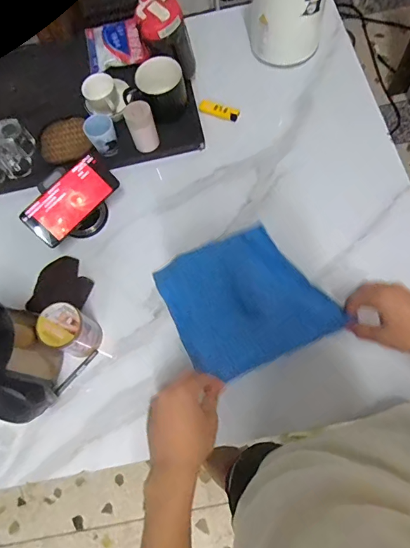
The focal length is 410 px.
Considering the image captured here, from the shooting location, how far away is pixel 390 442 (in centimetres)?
45.6

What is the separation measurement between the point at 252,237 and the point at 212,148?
234 millimetres

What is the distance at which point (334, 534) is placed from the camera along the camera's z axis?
34.3 cm

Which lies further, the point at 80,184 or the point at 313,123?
the point at 313,123

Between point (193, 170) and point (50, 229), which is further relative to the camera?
point (193, 170)

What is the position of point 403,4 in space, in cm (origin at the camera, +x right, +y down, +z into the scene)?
(86.7, -117.4, 177.0)

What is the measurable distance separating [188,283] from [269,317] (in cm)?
14.0

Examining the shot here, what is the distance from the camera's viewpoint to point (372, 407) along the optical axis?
619 mm

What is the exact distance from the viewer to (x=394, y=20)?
1807mm

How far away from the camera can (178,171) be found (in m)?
0.790

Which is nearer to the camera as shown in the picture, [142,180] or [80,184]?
[80,184]

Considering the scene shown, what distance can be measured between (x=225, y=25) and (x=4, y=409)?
87.6cm

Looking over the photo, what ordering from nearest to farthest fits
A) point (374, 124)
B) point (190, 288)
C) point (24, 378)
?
point (24, 378) < point (190, 288) < point (374, 124)

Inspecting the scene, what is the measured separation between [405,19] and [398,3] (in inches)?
2.86

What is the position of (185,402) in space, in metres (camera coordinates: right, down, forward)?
(-0.021, 0.138, 0.437)

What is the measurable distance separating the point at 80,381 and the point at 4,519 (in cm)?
89.6

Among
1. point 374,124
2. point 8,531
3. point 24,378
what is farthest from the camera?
point 8,531

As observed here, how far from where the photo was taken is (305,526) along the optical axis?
378 millimetres

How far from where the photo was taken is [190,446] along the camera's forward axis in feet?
1.360

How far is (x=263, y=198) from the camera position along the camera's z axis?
2.456ft

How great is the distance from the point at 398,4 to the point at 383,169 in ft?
4.904

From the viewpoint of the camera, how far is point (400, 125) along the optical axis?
5.315 ft

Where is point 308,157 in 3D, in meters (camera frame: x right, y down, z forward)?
(0.213, -0.237, 0.831)
